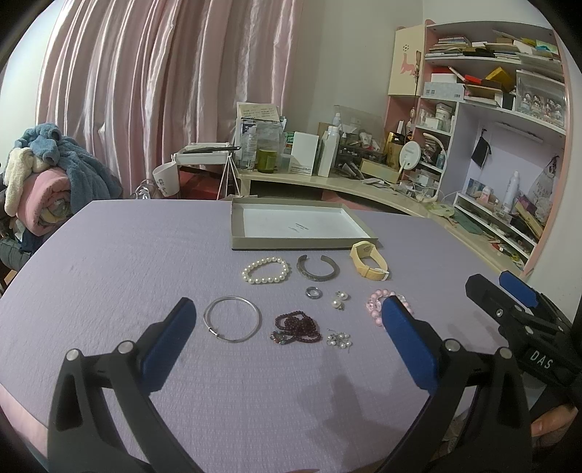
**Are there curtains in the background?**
Yes, there are long pinkish curtains in the background.

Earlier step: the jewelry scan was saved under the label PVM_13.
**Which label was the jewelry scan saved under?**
The jewelry scan was saved under the label PVM_13.

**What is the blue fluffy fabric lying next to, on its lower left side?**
A pink rolled-up fabric

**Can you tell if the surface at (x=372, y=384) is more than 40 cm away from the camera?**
no

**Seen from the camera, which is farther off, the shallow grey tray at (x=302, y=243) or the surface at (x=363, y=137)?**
the surface at (x=363, y=137)

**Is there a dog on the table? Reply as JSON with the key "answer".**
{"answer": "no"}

